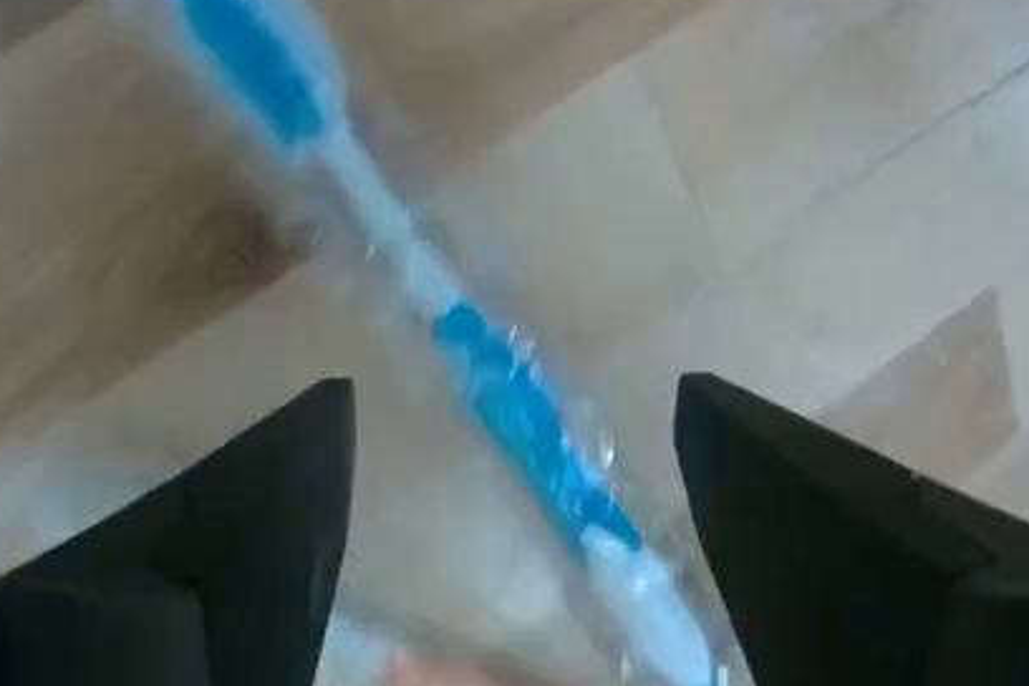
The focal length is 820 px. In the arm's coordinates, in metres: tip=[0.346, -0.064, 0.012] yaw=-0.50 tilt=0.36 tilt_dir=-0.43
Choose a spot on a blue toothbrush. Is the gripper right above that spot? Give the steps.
Blue toothbrush: pixel (508, 399)
Spot straight below the gripper: (467, 343)
Gap right in the picture ≈ 0.008 m
Gap up in the picture ≈ -0.012 m
Picture right, in the arm's axes = (cos(yaw), sin(yaw)) = (cos(-0.50), sin(-0.50)) = (0.878, -0.479)
Picture up, in the arm's axes = (-sin(yaw), cos(yaw)) = (0.479, 0.878)
Move = gap right * picture right + gap up * picture up = 0.008 * (0.878, -0.479) + (-0.012) * (0.479, 0.878) = (0.001, -0.014) m
Target = tip + move = (0.346, -0.064) + (0.001, -0.014) = (0.347, -0.078) m
Length of the move = sqrt(0.001^2 + (-0.014)^2) = 0.014 m
Lined up (within 0.02 m)? 0.014 < 0.02, so yes
